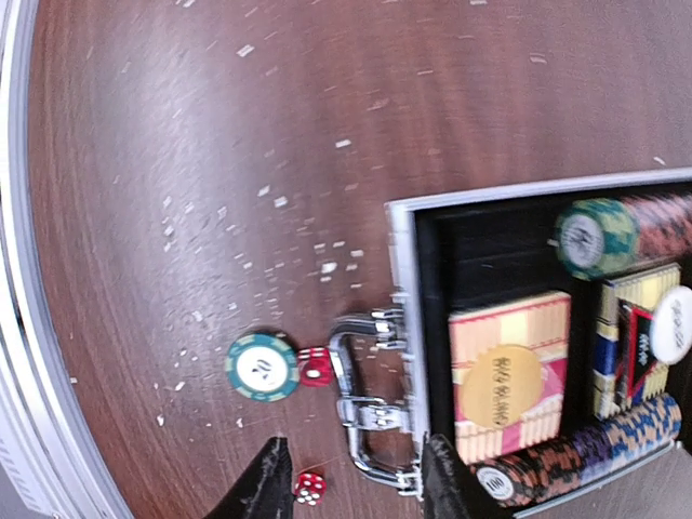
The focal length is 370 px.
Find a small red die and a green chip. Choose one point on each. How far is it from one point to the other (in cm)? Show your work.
Small red die: at (314, 359), depth ≈ 18.1 cm
Green chip: at (263, 372), depth ≈ 18.2 cm
Offset in the image plane ≈ 2.9 cm
Depth offset = 18.2 - 18.1 = 0.1 cm
Distance = sqrt(offset in the image plane^2 + depth offset^2) = sqrt(2.9^2 + 0.1^2) = 2.9 cm
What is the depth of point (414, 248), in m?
0.150
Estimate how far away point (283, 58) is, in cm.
16.6
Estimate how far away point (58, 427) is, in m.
0.190
